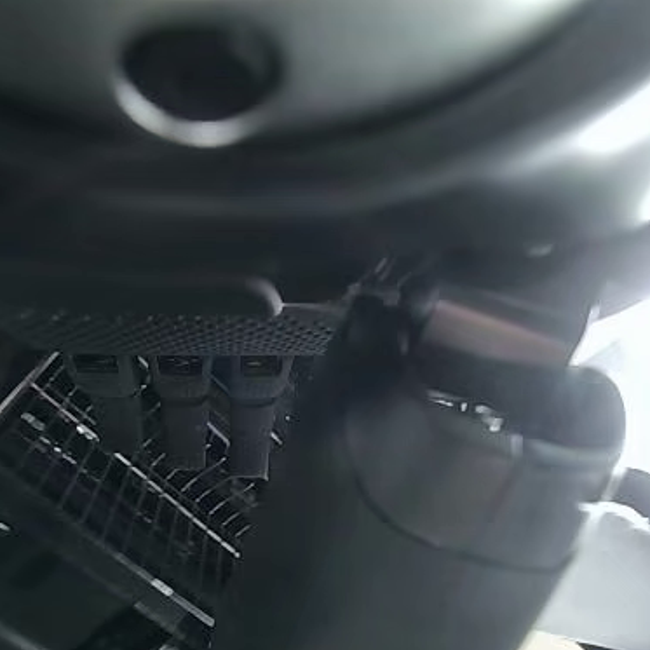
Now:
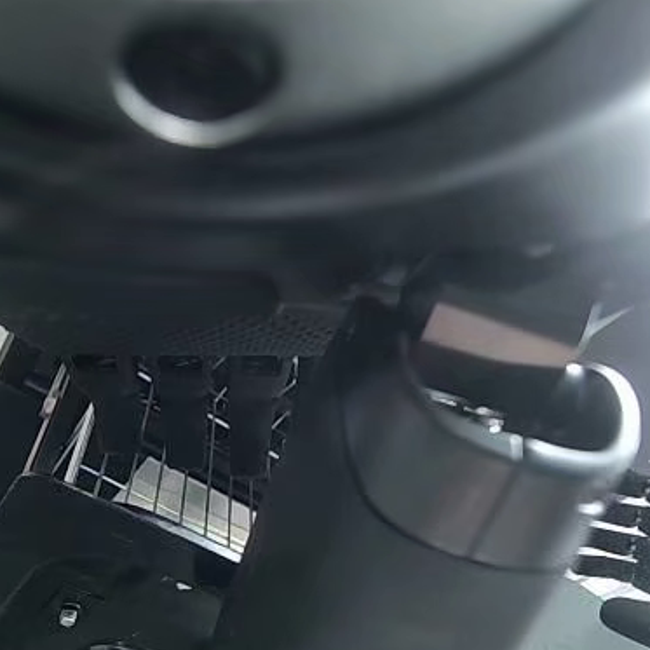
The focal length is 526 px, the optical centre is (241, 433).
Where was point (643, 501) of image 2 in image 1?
out of view
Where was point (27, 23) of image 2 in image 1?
on the gripper
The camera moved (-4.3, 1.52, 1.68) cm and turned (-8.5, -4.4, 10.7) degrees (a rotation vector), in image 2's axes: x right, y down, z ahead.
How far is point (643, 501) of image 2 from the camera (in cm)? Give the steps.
In image 1: out of view, so can't triangulate
Depth ≈ 32.8 cm
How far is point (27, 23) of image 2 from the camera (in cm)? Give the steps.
In image 1: it moves with the camera, so can't triangulate
Depth ≈ 3.8 cm
